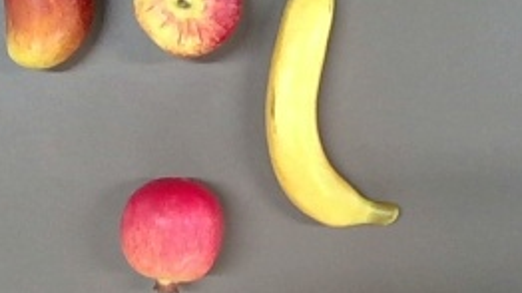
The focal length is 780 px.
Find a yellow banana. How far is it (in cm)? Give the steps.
Position in the image: (299, 102)
Opposite edges: (284, 10), (346, 227)
Apparent size = √((346 - 284)² + (227 - 10)²) = 226 px
Actual size ≈ 16.4 cm
Distance from the camera = focal length × actual size / apparent size = 780 × 16.4 / 226 = 56.6 cm
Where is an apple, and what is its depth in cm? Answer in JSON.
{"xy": [186, 2], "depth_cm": 51.7}
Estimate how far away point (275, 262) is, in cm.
61.6
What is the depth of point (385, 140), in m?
0.59
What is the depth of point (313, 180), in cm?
56.6
